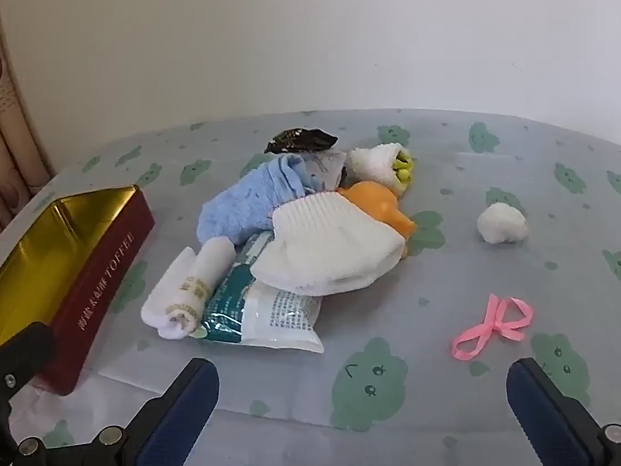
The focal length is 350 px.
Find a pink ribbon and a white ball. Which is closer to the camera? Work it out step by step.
Pink ribbon: pixel (493, 325), depth ≈ 22.3 cm
White ball: pixel (503, 224), depth ≈ 26.3 cm
Comparison: 22.3 < 26.3
Closer: pink ribbon
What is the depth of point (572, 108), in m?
0.411
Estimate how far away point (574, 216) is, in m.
0.304
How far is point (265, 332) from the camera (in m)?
0.200
